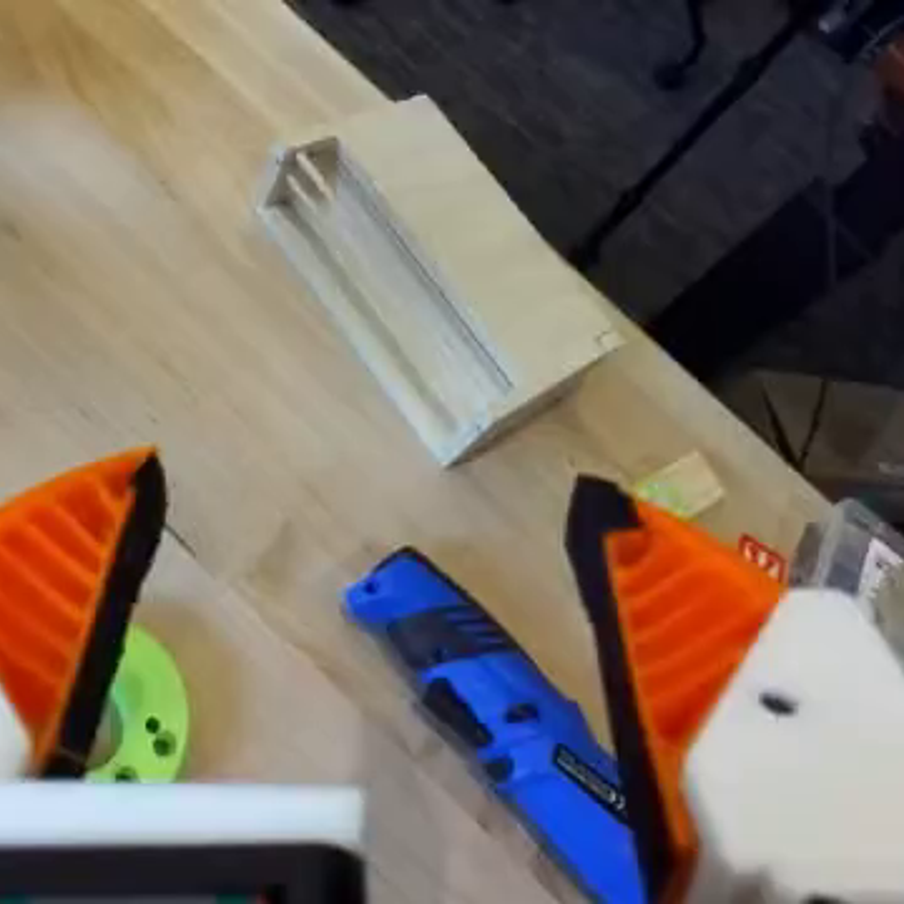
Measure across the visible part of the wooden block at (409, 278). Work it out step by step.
Physical size ≈ 11.8 cm
Opposite edges: (342, 330), (510, 202)
Size in the image = √((510 - 342)² + (330 - 202)²) = 211 px
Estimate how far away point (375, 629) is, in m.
0.425
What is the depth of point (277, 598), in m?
0.418
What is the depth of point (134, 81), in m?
0.524
